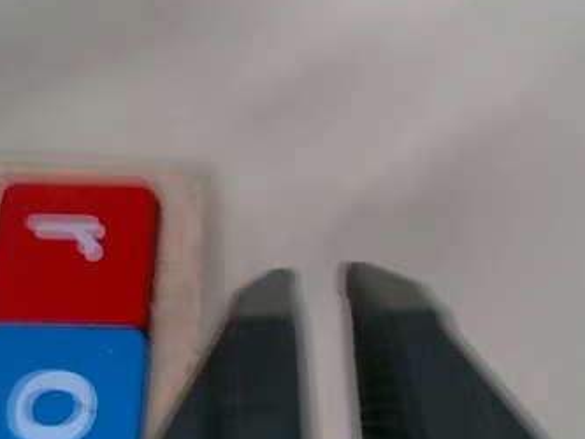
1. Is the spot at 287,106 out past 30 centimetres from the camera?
no
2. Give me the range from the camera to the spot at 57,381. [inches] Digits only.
4.8
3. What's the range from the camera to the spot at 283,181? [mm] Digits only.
152
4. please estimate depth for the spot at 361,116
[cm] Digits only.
16.3
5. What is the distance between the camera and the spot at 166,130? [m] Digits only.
0.157
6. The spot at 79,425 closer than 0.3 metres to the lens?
yes
